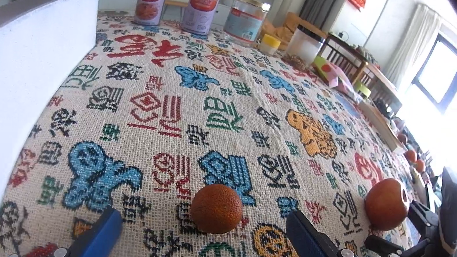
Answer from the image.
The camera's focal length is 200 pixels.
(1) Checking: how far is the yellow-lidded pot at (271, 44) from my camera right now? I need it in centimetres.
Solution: Approximately 42.1 centimetres
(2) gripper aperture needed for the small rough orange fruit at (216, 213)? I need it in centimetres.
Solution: Approximately 3.2 centimetres
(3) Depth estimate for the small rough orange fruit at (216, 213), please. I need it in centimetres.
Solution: Approximately 10.9 centimetres
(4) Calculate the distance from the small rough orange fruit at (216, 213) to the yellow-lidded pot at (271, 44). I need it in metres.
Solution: Approximately 0.472 metres
